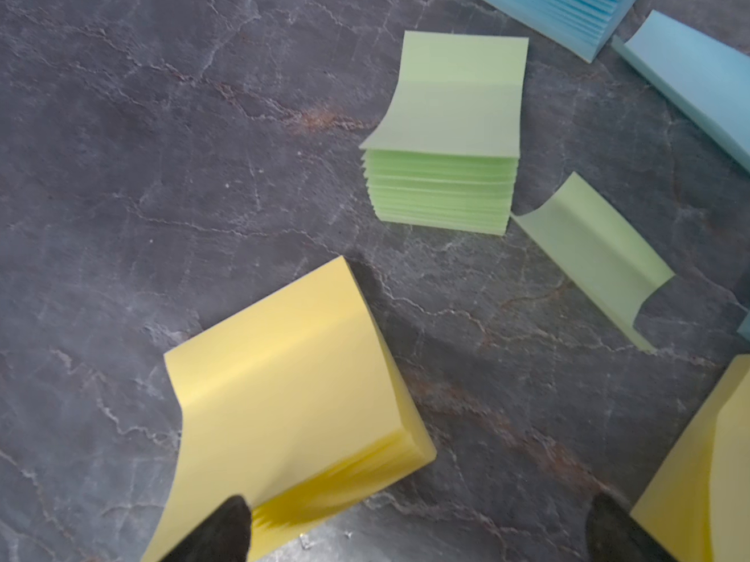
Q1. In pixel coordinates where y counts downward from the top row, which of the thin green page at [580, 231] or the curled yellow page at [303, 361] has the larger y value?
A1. the curled yellow page

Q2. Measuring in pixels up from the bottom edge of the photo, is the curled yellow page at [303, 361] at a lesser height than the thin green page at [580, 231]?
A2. yes

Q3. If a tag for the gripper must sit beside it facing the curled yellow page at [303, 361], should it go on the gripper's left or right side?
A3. left

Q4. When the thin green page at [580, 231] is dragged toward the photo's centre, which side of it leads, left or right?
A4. left

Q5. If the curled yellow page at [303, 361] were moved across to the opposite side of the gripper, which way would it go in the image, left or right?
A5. right

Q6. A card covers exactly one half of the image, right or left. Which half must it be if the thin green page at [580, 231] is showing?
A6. left

